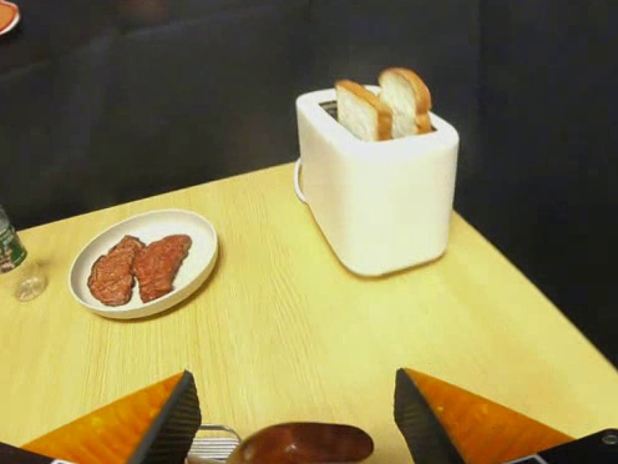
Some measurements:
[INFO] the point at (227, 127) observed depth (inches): 26
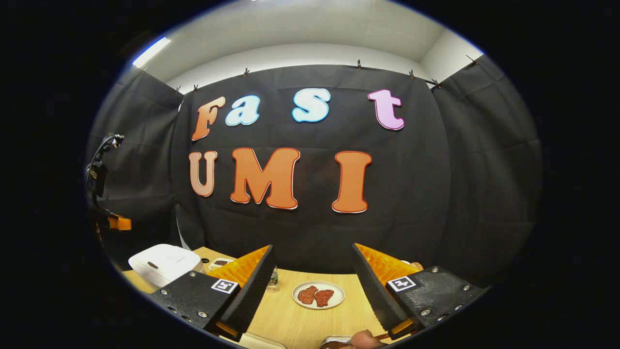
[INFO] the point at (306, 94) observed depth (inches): 29
